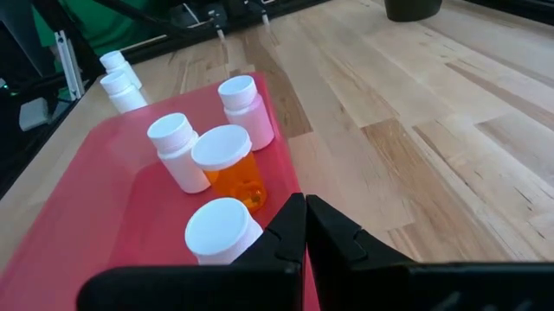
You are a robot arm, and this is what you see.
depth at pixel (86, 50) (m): 0.640
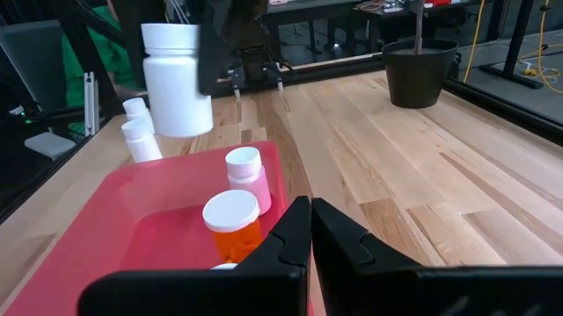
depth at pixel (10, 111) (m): 0.694
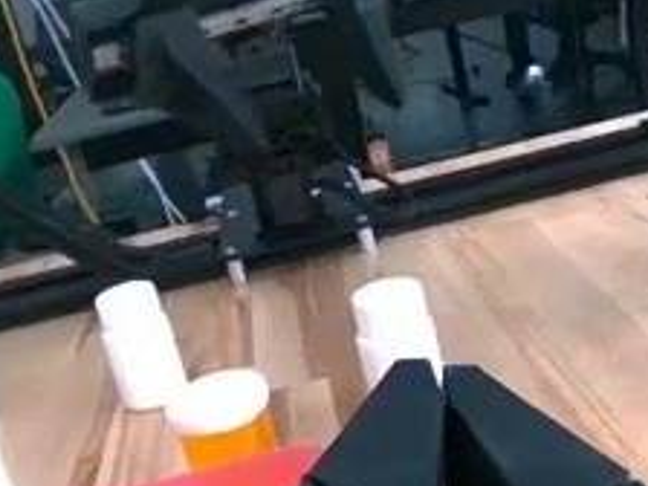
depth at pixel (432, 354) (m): 0.479
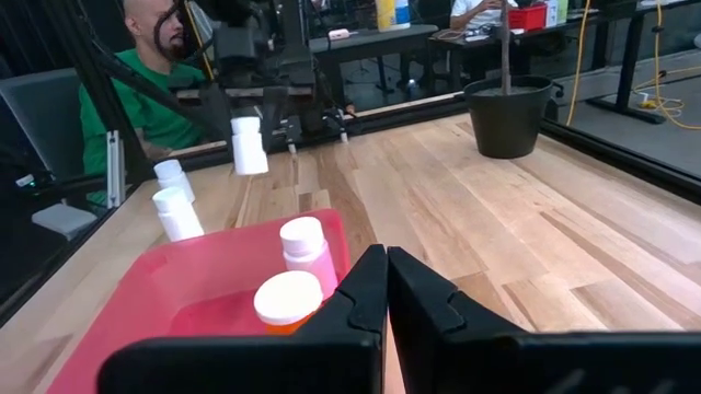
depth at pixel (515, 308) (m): 0.282
